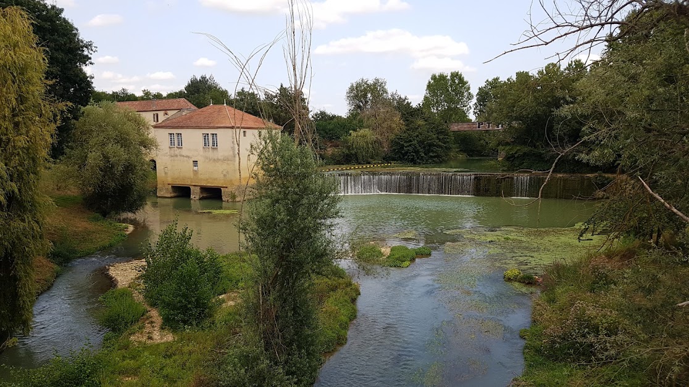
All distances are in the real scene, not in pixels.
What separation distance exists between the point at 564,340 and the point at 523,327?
191 cm

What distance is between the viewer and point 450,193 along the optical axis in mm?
30062

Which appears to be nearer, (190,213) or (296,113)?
(296,113)

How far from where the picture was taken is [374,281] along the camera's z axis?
13.8 meters

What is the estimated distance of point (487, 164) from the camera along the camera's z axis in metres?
44.1

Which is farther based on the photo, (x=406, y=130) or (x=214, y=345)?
(x=406, y=130)

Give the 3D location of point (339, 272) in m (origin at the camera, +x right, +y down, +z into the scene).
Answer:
(-0.14, 2.34, 13.77)

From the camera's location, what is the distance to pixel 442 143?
49.5 metres

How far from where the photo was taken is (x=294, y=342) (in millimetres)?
7387

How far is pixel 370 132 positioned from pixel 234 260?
31.7 metres

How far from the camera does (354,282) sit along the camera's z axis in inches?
532

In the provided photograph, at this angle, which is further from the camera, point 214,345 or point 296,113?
point 214,345

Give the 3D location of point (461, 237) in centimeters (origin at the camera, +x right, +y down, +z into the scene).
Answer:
(476, 180, 1884)

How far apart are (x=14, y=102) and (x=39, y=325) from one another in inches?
199

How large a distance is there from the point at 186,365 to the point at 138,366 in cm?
85

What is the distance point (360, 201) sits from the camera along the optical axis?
2798 centimetres

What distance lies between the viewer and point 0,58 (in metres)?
8.93

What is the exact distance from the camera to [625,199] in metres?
5.80

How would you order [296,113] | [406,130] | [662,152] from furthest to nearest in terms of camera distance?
[406,130] > [296,113] > [662,152]

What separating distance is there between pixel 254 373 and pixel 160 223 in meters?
18.2

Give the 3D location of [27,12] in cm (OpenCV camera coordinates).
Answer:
(-1187, -681, 1734)

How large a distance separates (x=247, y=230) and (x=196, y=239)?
13.5m

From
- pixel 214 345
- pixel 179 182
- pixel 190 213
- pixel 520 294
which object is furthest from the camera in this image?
pixel 179 182
